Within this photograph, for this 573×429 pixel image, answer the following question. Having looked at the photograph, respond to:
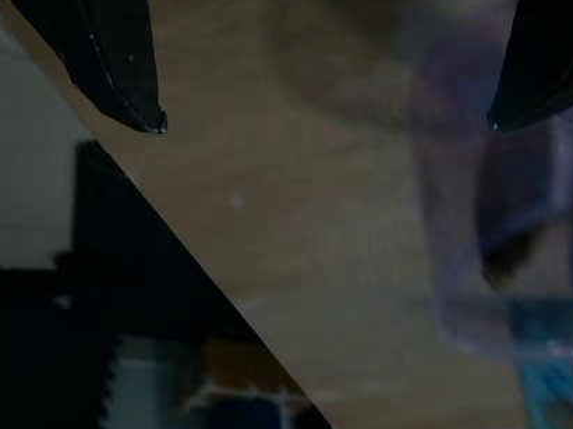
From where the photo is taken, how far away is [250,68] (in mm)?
209

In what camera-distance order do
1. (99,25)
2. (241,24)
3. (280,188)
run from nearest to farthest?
(99,25), (241,24), (280,188)

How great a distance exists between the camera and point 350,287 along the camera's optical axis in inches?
14.27

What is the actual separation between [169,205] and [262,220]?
0.050 meters

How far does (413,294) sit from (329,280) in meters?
0.061

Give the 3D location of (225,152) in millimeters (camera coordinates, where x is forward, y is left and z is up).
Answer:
(248, 28, 28)

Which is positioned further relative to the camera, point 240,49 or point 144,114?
point 240,49

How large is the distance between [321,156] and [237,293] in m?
0.142

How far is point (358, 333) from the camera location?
0.433 m

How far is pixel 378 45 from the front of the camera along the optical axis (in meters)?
0.203

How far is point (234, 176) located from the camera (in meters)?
0.262

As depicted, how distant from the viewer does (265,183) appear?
0.878 ft

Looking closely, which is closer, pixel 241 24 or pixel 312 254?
pixel 241 24

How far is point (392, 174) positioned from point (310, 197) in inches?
1.66

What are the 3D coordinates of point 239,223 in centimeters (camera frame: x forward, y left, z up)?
(29.6, 2.5, -0.5)

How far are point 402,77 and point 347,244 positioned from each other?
12.5 centimetres

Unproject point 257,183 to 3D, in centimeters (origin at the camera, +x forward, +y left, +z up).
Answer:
(26.7, 1.4, 1.5)

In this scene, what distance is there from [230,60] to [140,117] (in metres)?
0.109

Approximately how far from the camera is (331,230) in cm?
30.5

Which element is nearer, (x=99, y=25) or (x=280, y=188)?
(x=99, y=25)

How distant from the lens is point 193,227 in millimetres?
296

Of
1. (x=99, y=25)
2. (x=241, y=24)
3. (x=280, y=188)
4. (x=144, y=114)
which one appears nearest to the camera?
(x=99, y=25)

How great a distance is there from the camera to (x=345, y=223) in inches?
11.81
